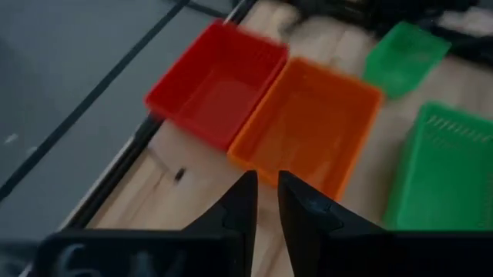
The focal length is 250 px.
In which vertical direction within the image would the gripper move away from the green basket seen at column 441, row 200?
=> up
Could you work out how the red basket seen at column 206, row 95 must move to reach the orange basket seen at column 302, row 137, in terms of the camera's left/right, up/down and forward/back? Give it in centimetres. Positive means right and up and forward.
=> (12.7, -5.9, -3.4)
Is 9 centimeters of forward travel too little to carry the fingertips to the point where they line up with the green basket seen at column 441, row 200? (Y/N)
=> Y
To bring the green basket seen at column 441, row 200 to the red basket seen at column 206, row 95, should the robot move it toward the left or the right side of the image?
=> left
